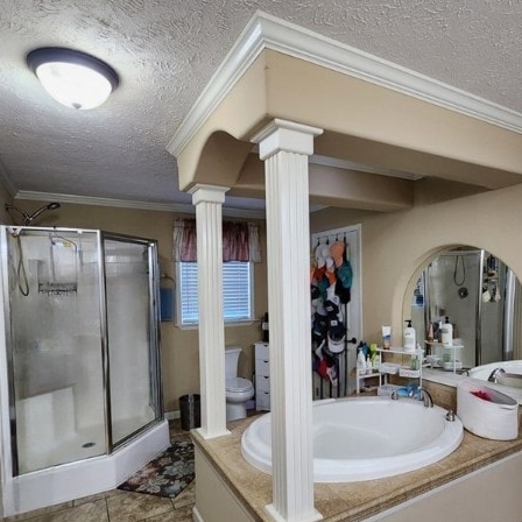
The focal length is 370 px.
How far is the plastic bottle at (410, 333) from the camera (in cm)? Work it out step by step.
Endpoints: (409, 319), (410, 351)
True span ≈ 25.0 cm
Apparent span = √((410 − 409)² + (351 − 319)²) = 32 px
Depth = focal length × true span ÷ apparent span = 370 × 25.0 ÷ 32 = 289.1 cm
